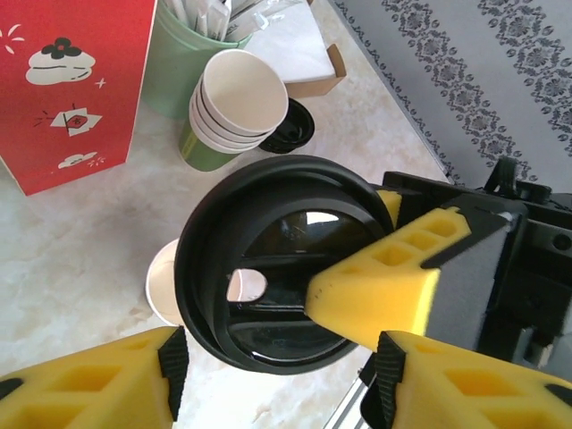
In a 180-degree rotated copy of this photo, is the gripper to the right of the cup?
no
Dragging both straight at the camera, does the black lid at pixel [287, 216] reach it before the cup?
yes
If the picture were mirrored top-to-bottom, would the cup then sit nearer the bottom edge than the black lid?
yes
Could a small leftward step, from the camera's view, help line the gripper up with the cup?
yes
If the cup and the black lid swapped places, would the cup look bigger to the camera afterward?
yes
